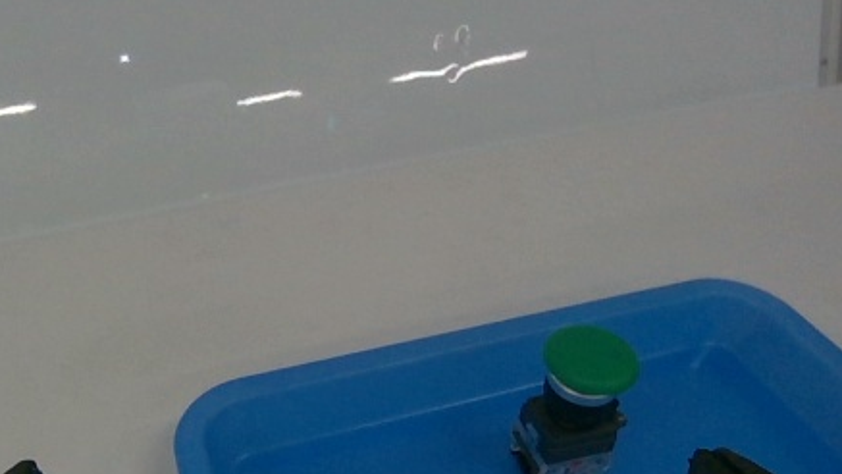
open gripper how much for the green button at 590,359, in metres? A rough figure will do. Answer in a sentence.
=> To fit around the green button at 590,359, the fingers should spread 0.04 metres.
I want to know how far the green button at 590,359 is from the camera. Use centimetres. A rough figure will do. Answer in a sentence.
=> The green button at 590,359 has a depth from the camera of 31 centimetres.
